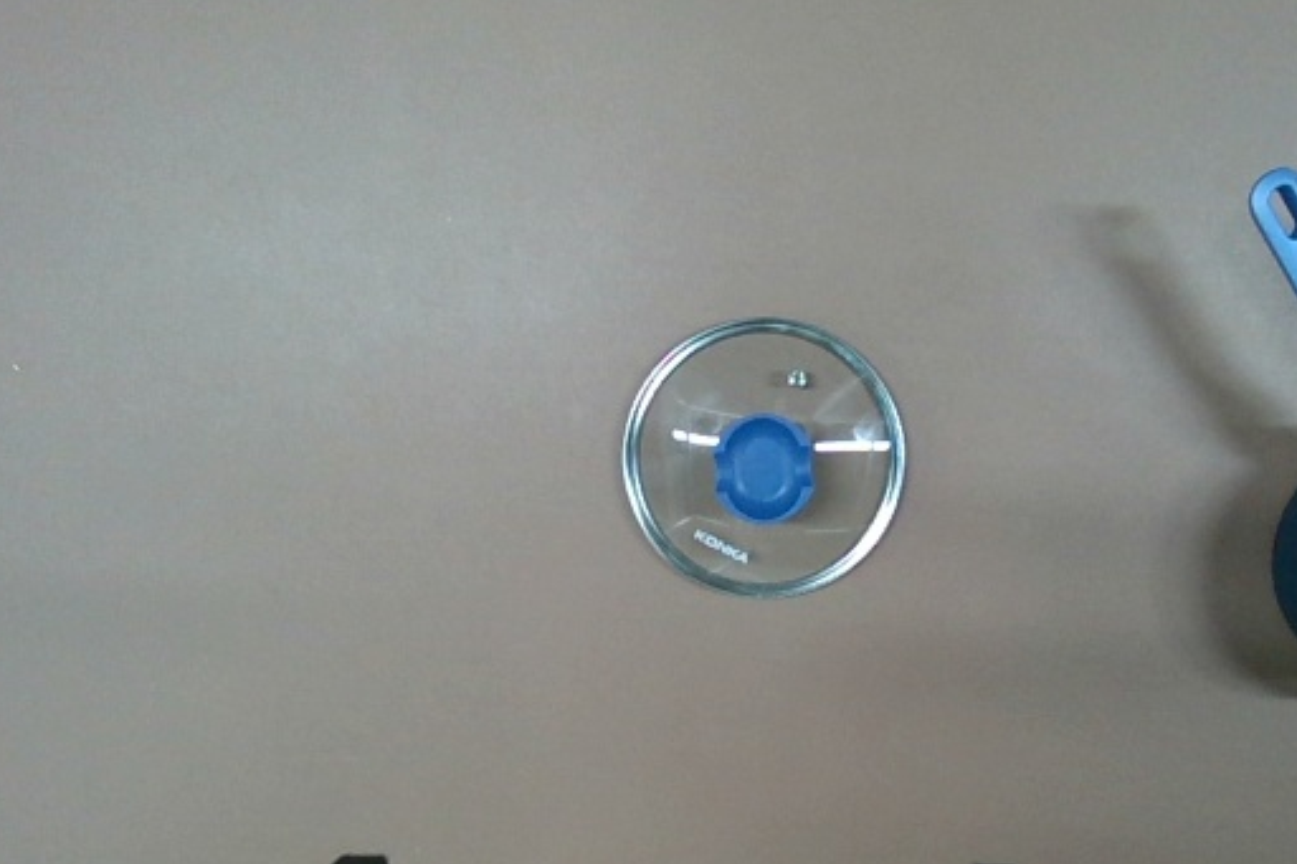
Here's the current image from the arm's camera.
[request] Give a pixel on the lid, and its distance along the optical axis in millimeters.
[reply] (763, 454), 550mm
